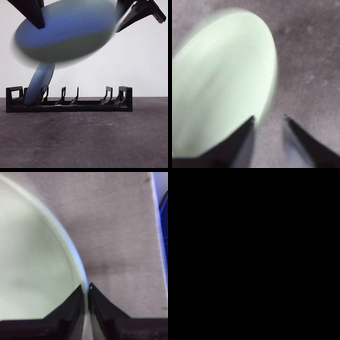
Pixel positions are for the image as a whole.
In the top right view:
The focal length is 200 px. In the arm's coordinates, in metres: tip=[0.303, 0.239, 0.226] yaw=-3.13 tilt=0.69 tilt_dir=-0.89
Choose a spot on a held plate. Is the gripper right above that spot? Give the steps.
Held plate: at (218, 86)
Where the gripper would land: (331, 116)
Error right in the image ≈ -0.116 m
Error up in the image ≈ 0.036 m
Image right, in the arm's axes = (cos(yaw), sin(yaw)) = (cos(-3.13), sin(-3.13)) = (-1.000, -0.012)
Image up, in the arm's axes = (-sin(yaw), cos(yaw)) = (0.012, -1.000)
Move = error right × image right + error up × image up = -0.116 × (-1.000, -0.012) + 0.036 × (0.012, -1.000) = (0.116, -0.035) m
Target = tip + move = (0.303, 0.239) + (0.116, -0.035) = (0.419, 0.204) m
Distance to move = √(0.116² + (-0.035)²) = 0.121 m
Lined up (within 0.02 m)? 0.121 ≥ 0.02, so no
